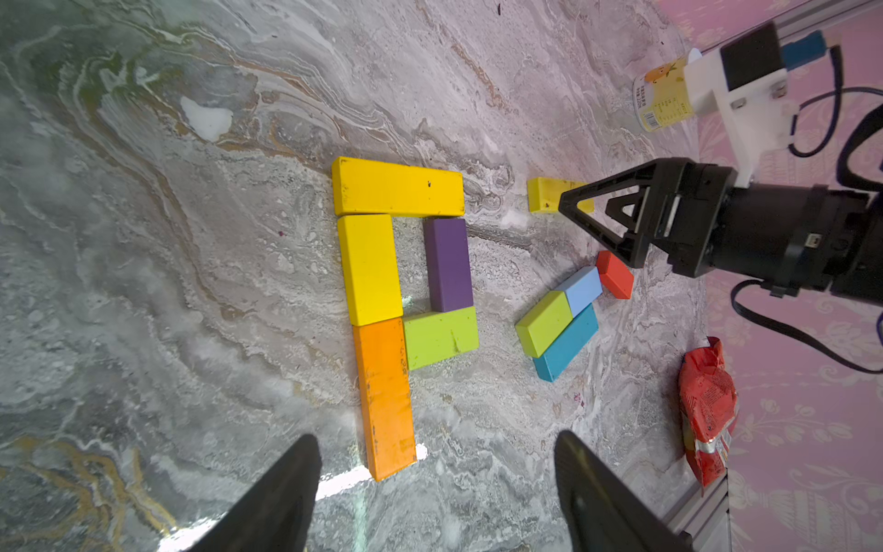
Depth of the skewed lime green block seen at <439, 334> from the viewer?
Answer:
21.0 centimeters from the camera.
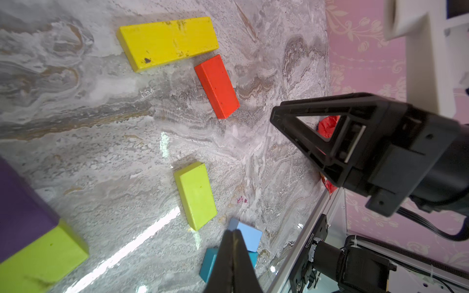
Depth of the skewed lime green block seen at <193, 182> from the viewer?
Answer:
16.5 centimeters from the camera.
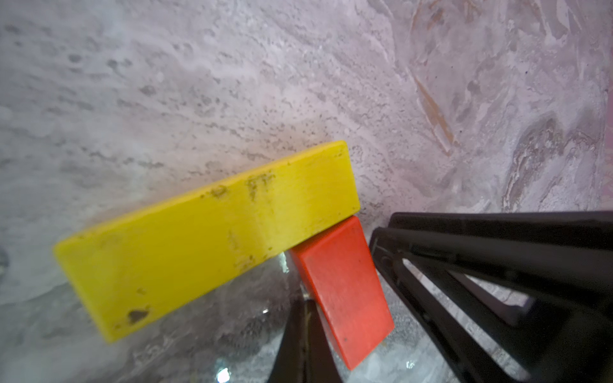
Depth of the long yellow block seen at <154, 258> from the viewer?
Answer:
5.9 centimeters from the camera.
